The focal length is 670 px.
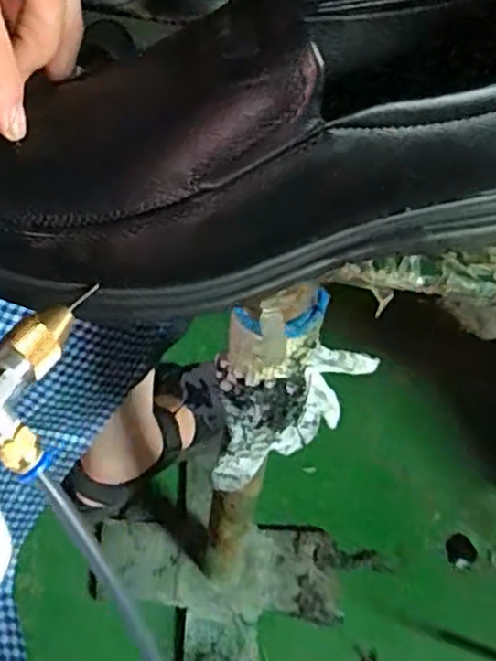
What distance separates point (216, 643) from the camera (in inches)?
31.77

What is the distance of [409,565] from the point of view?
2.947 ft

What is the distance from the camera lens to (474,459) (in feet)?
3.224

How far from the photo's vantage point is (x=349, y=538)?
899 millimetres

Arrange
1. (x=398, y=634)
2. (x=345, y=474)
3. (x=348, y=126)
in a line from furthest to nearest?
(x=345, y=474) → (x=398, y=634) → (x=348, y=126)

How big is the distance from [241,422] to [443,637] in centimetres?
55.5

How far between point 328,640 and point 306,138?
29.56 inches

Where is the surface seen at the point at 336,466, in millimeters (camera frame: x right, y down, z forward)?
(107, 164, 955)

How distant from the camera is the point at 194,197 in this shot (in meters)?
0.211

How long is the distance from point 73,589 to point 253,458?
456 millimetres

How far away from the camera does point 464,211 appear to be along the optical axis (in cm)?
24.9

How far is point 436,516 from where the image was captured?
3.081ft

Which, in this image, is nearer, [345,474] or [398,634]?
[398,634]

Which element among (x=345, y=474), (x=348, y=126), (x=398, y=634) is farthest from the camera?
(x=345, y=474)

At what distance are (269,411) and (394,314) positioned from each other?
26.81 inches

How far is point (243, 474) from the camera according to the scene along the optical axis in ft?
1.590

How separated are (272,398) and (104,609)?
516mm

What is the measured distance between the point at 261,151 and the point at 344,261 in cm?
6.7

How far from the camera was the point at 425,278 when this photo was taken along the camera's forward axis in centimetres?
26.7

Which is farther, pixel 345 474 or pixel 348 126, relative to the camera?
pixel 345 474

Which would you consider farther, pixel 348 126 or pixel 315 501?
pixel 315 501

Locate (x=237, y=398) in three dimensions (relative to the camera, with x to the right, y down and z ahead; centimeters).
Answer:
(-0.9, 3.6, 41.4)

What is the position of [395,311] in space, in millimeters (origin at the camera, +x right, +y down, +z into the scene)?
(216, -40, 1065)
